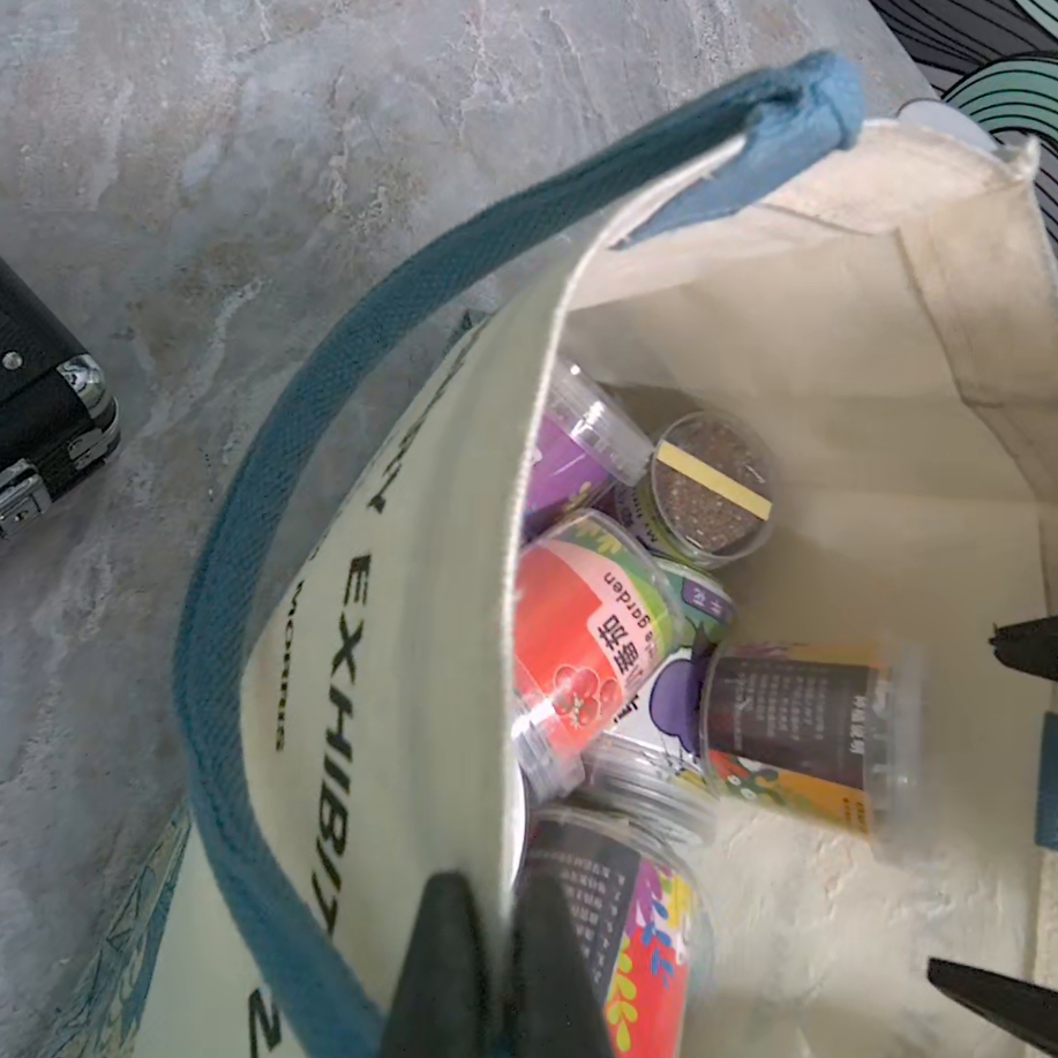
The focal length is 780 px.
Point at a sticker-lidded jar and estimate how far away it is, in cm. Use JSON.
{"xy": [809, 738], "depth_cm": 25.8}
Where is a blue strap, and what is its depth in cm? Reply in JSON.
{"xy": [793, 109], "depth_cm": 13.5}
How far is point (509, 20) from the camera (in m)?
0.508
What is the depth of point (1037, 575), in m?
0.265
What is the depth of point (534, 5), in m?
0.520
